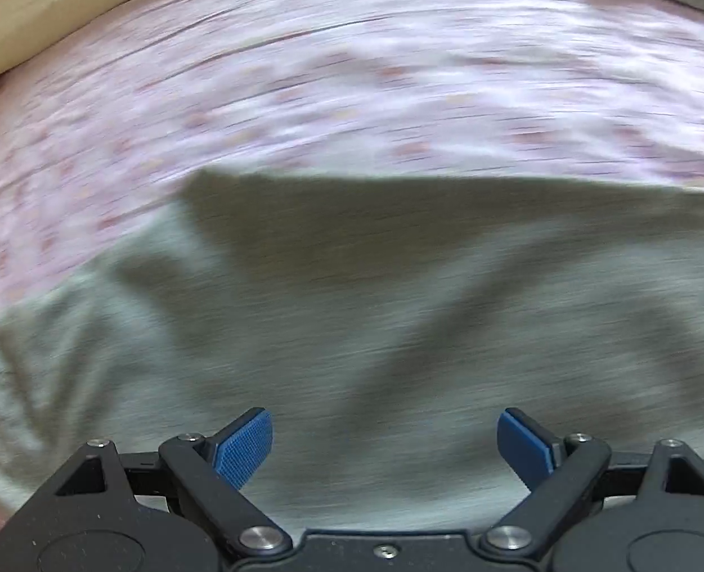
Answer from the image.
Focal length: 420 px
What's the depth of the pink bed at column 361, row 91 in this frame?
The camera depth at the pink bed at column 361, row 91 is 0.278 meters.

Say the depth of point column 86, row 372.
Looking through the camera, point column 86, row 372 is about 0.214 meters away.

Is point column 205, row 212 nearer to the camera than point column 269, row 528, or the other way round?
Between point column 205, row 212 and point column 269, row 528, the nearer to the camera turns out to be point column 269, row 528.

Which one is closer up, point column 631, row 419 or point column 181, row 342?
Measured from the camera, the closer of point column 631, row 419 and point column 181, row 342 is point column 631, row 419.

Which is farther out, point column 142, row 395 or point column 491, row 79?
When point column 142, row 395 and point column 491, row 79 are compared by camera distance, the farther is point column 491, row 79.

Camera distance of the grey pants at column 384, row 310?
The grey pants at column 384, row 310 appear at a camera distance of 0.201 meters.

